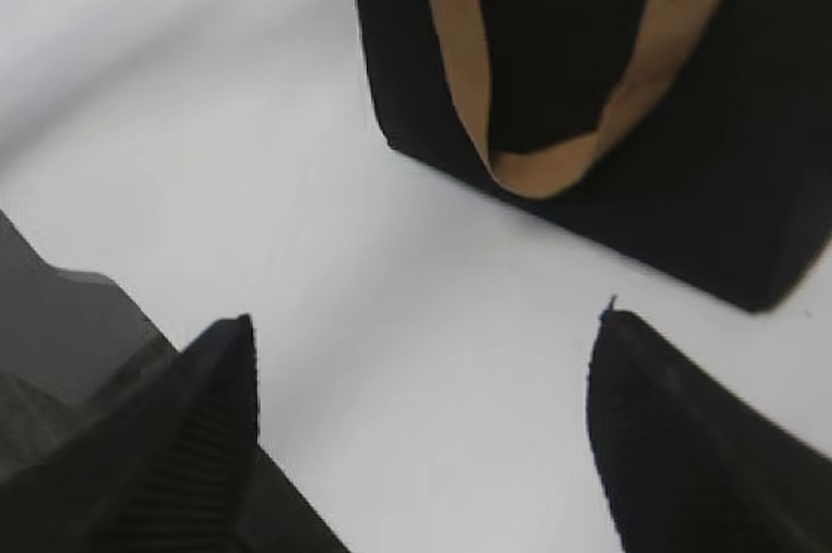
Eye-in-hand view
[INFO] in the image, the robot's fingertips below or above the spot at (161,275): Below.
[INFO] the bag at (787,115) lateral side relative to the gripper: Right.
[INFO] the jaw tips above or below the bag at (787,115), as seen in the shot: Below.
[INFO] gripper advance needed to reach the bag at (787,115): 167 millimetres.
